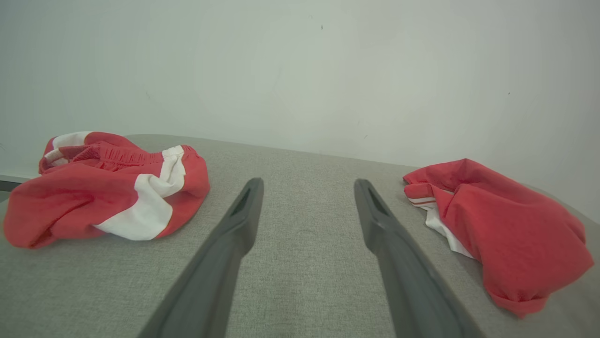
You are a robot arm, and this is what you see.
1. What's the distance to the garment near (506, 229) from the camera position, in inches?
9.3 in
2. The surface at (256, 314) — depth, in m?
0.183 m
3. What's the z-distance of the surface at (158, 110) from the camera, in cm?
58.1 cm
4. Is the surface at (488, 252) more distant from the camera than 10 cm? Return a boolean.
true
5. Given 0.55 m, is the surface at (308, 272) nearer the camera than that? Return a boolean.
true
